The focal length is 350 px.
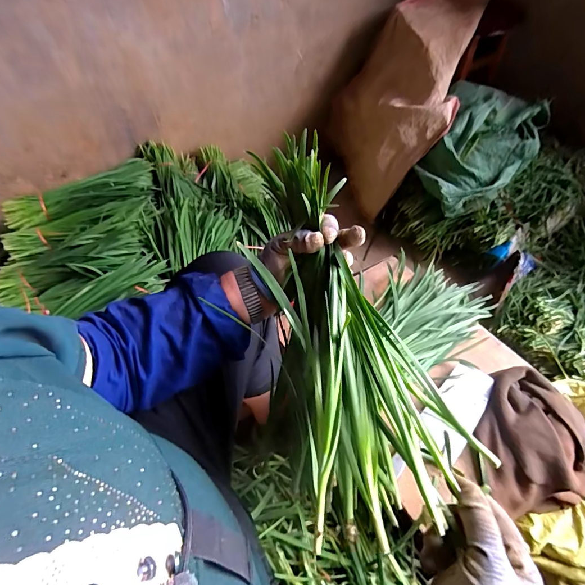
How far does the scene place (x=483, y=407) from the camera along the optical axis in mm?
583

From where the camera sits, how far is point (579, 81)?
1.207m

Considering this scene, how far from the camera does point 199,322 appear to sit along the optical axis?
399mm

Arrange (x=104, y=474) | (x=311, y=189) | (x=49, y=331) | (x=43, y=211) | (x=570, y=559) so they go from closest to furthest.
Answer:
(x=104, y=474)
(x=49, y=331)
(x=311, y=189)
(x=570, y=559)
(x=43, y=211)

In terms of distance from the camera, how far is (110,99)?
100.6 centimetres

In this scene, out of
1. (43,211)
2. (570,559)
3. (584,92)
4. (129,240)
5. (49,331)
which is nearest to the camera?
(49,331)

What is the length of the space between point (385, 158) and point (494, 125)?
32.6 cm

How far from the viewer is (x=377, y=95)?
114.6cm

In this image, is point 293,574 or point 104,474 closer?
point 104,474

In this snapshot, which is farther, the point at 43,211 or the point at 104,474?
the point at 43,211

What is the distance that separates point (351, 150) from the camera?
1317mm

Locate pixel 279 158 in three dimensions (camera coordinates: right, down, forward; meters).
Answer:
(-0.015, -0.162, 0.405)

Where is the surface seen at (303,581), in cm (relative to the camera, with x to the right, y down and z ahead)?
(1.5, 40.2, 50.3)

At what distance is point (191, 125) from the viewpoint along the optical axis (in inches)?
48.61

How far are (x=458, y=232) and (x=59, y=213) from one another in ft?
3.959

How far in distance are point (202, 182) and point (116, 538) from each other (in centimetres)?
110.3

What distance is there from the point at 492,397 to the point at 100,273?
2.794ft

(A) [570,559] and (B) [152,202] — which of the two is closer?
(A) [570,559]

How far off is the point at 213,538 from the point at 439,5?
150.3cm

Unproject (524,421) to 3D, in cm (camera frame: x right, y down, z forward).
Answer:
(35.9, 19.8, 54.4)

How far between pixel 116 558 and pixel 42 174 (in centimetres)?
126.5

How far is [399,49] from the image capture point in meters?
1.114

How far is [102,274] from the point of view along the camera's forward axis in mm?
823
